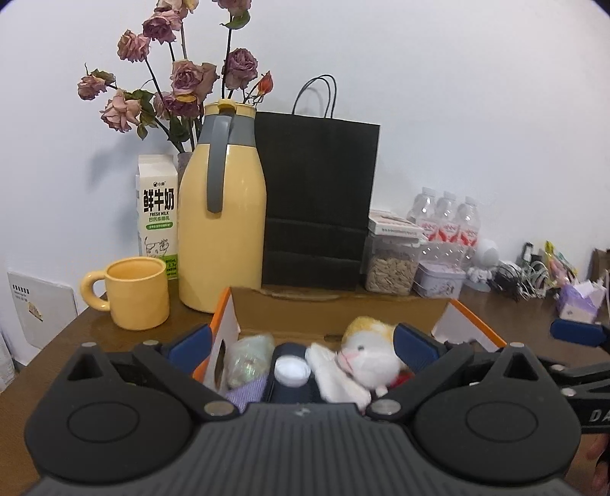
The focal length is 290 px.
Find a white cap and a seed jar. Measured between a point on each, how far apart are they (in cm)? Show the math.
White cap: pixel (292, 372), depth ≈ 21.7 cm
Seed jar: pixel (391, 267), depth ≈ 54.0 cm
Offset across the image ≈ 19.5 cm
Depth offset = 54.0 - 21.7 = 32.3 cm
Total distance = √(offset across the image² + depth offset²) = √(19.5² + 32.3²) = 37.7 cm
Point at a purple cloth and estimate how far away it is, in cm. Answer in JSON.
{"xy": [248, 393], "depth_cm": 21.6}
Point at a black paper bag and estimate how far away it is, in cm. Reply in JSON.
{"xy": [317, 202], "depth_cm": 52.2}
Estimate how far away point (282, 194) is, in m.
0.521
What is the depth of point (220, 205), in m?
0.355
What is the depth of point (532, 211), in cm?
64.8
